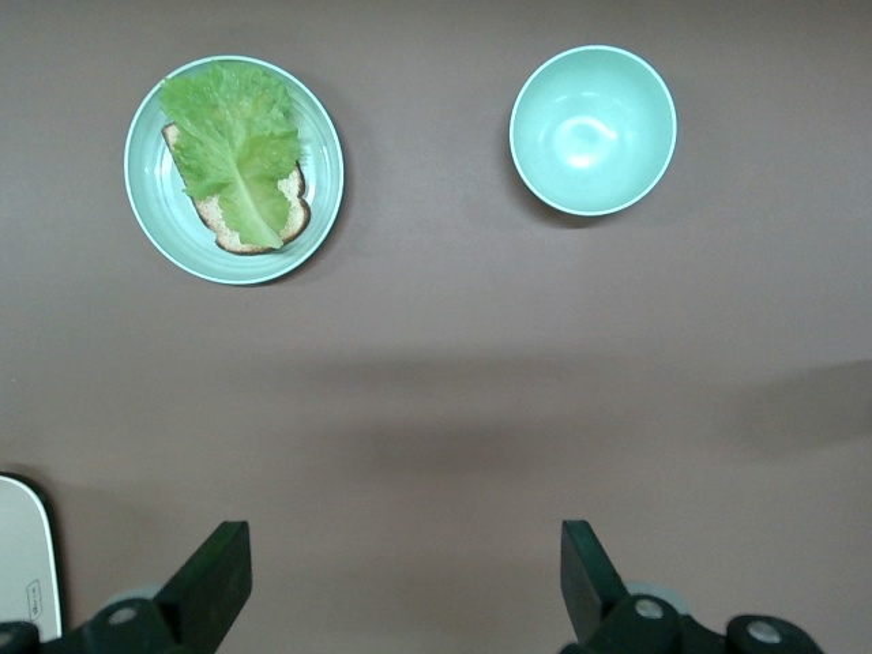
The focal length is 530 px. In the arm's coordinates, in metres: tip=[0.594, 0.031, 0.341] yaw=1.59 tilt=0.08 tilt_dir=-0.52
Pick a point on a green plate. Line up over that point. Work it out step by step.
Green plate: pixel (165, 211)
Where the gripper would land: (443, 342)
Offset right in the image ≈ -0.257 m
Offset up in the image ≈ 0.129 m
Image right, in the arm's axes = (cos(yaw), sin(yaw)) = (cos(1.59), sin(1.59)) = (-0.019, 1.000)
Image up, in the arm's axes = (-sin(yaw), cos(yaw)) = (-1.000, -0.019)
Move = offset right × image right + offset up × image up = -0.257 × (-0.019, 1.000) + 0.129 × (-1.000, -0.019) = (-0.124, -0.259) m
Goal = tip + move = (0.594, 0.031) + (-0.124, -0.259) = (0.470, -0.228) m
Length of the move = √((-0.124)² + (-0.259)²) = 0.287 m
Lined up already (within 0.02 m)? 0.287 ≥ 0.02, so no
